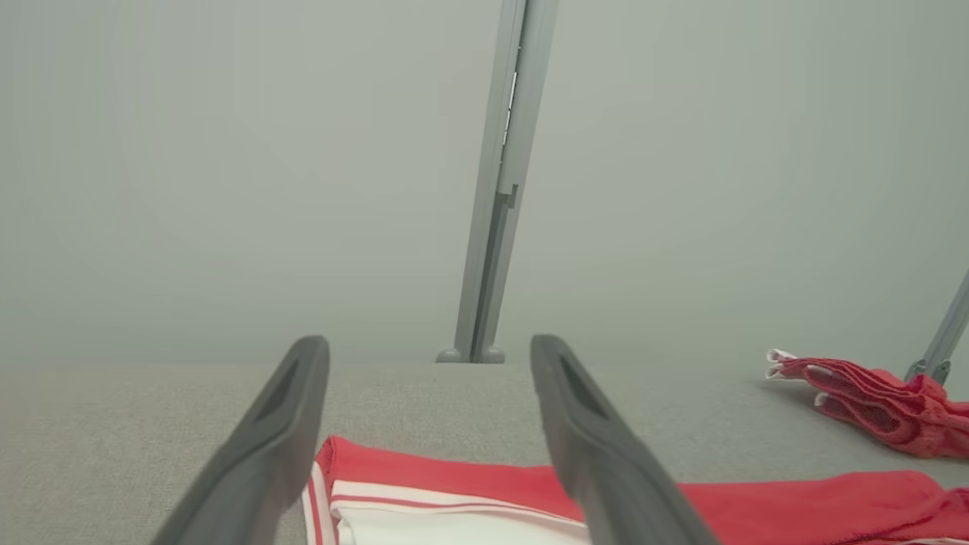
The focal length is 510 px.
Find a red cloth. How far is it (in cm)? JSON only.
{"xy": [930, 427], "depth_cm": 39.9}
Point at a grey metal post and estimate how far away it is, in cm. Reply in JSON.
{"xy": [934, 359], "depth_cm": 92.8}
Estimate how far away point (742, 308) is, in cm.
83.2
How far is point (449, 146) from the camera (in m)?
0.644
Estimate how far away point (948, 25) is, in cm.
68.0
